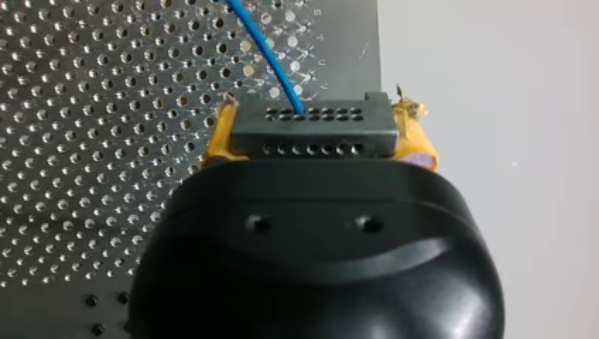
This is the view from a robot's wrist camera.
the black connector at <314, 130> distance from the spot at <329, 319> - 62 millimetres
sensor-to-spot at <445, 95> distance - 374 millimetres
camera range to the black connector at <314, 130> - 119 millimetres
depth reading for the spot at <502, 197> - 399 millimetres
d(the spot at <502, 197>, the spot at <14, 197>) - 445 millimetres
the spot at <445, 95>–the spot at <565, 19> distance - 119 millimetres
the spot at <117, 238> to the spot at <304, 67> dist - 229 millimetres
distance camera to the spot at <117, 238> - 389 millimetres
